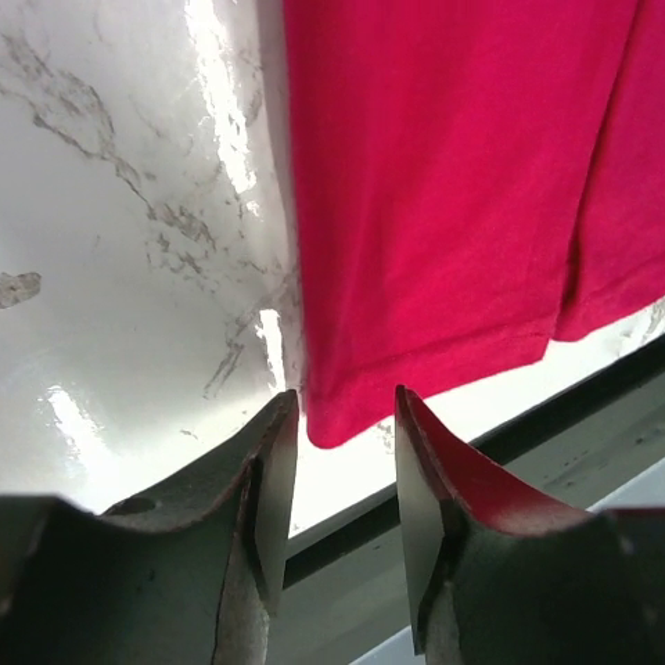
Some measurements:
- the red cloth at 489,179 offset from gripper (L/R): Right: 4.2 cm.
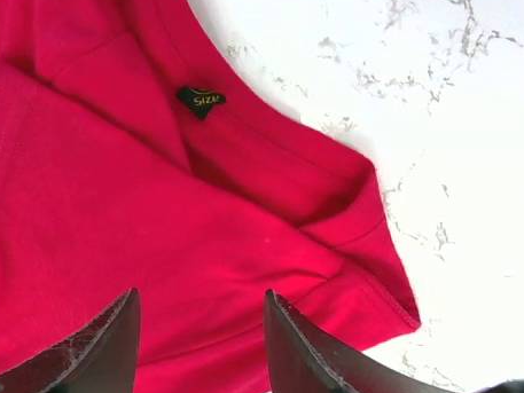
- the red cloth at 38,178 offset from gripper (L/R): Left: 7.8 cm.
